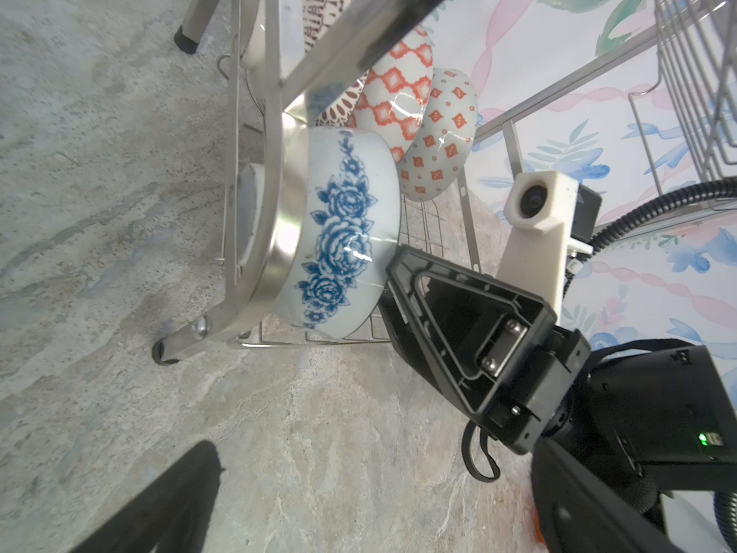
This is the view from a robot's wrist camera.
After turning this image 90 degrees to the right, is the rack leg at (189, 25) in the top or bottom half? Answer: Top.
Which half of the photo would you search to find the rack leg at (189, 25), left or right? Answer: Left.
